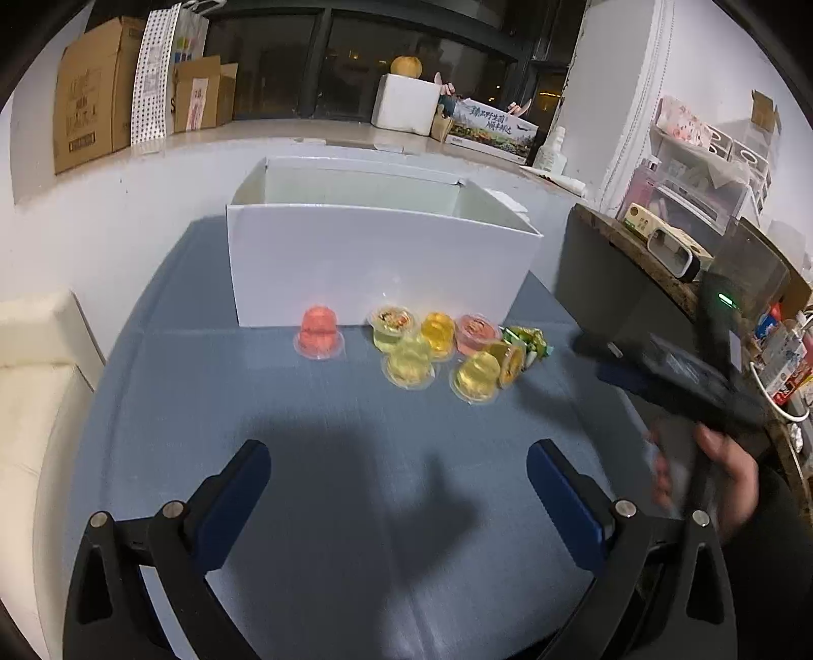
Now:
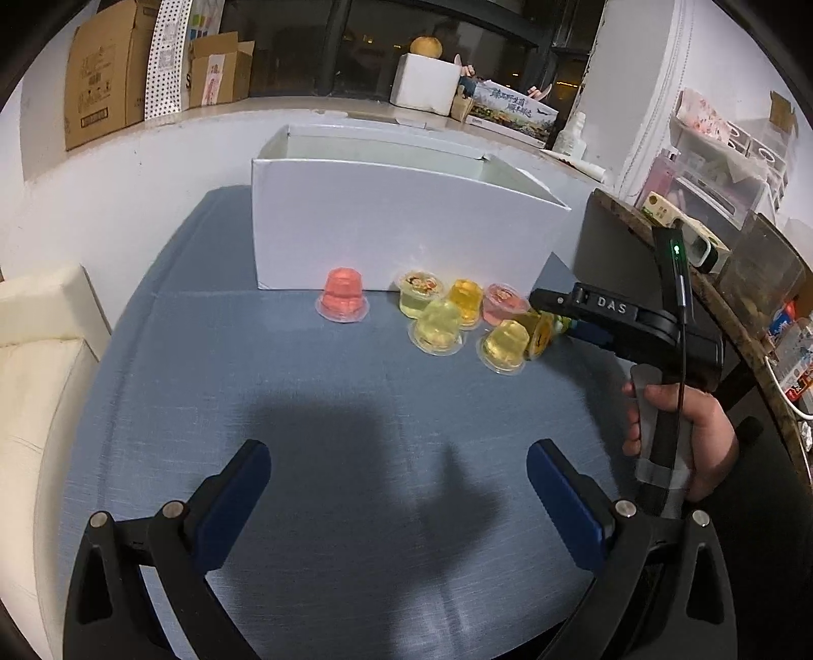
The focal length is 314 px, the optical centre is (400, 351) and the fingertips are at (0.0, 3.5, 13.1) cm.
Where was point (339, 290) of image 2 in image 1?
[315, 327]
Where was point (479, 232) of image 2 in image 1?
[449, 266]
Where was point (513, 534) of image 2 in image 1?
[485, 559]
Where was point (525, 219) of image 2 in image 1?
[497, 250]
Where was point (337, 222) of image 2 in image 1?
[309, 263]
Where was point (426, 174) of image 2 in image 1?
[397, 213]
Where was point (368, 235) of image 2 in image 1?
[340, 275]
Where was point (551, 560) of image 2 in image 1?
[523, 583]
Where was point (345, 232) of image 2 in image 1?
[317, 272]
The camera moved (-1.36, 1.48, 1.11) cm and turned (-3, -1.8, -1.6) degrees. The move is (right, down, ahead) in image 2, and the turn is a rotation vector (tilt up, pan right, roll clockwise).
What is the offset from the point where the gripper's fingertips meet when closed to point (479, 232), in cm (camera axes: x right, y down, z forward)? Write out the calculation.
Same point in image 1: (449, 266)
Lens distortion: too large to triangulate
Depth ≈ 26.0 cm
Right of the camera ≈ 7.0 cm
Down from the camera ≈ -10.6 cm
Offset = (right, down, depth) − fingertips = (7.0, -10.6, 26.0) − (0.0, 3.5, 13.1) = (7.0, -14.1, 12.9) cm
Between the fingers? no
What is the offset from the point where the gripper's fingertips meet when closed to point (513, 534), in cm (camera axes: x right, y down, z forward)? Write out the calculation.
Same point in image 1: (485, 559)
Lens distortion: too large to triangulate
Depth ≈ 16.1 cm
Right of the camera ≈ 7.0 cm
Down from the camera ≈ 11.4 cm
Offset = (right, down, depth) − fingertips = (7.0, 11.4, 16.1) − (0.0, 3.5, 13.1) = (7.0, 7.9, 3.0) cm
Between the fingers? no
